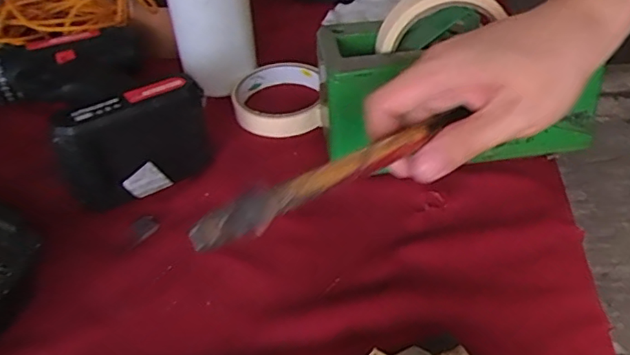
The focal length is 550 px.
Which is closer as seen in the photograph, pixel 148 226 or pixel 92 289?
pixel 92 289

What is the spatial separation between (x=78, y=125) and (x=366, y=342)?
228 mm

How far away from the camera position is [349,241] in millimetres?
375

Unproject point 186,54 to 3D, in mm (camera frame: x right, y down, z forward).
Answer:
(-115, -109, 491)

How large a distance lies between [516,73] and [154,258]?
25.2cm

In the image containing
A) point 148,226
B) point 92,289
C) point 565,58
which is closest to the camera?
point 565,58

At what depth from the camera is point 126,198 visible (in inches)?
16.00

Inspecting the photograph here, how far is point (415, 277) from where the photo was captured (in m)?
0.339

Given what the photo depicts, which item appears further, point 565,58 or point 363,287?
point 363,287

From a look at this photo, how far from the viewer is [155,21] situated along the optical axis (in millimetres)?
542

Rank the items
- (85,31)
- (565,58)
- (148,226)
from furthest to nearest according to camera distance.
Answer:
(85,31) > (148,226) > (565,58)

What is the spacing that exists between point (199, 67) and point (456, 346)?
1.062ft

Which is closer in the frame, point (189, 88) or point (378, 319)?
point (378, 319)

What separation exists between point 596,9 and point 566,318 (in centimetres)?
17.0

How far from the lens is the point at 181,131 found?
0.403 metres

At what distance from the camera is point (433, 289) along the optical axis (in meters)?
0.329

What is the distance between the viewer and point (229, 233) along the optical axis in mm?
230

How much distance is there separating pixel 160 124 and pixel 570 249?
288 millimetres

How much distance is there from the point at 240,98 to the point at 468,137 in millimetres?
263

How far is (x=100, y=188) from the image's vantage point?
0.395m

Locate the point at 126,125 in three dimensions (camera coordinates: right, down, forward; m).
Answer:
(-0.127, -0.035, 0.373)

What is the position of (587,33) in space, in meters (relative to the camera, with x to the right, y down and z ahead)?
(0.139, -0.074, 0.283)

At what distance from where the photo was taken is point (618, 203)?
1399mm
